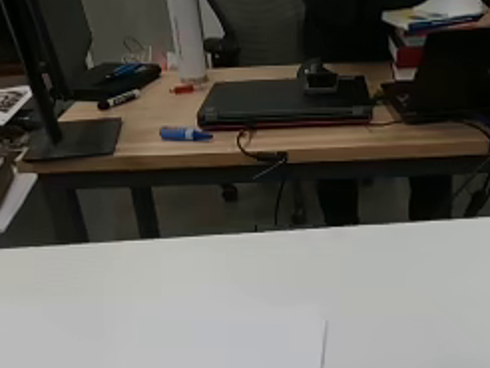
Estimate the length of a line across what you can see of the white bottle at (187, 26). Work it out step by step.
Physical span ≈ 7.1 cm
Edge pixels: (171, 29), (200, 24)
Apparent span = √((200 - 171)² + (29 - 24)²) = 29 px
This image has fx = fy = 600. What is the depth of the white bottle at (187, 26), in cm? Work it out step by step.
Distance = focal length × physical span / apparent span = 600 × 7.1 / 29 = 146.9 cm
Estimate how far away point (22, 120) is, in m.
1.676
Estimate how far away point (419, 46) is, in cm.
140.4
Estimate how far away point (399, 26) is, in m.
1.393
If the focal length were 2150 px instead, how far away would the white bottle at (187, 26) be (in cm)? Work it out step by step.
Distance = focal length × physical span / apparent span = 2150 × 7.1 / 29 = 526.4 cm
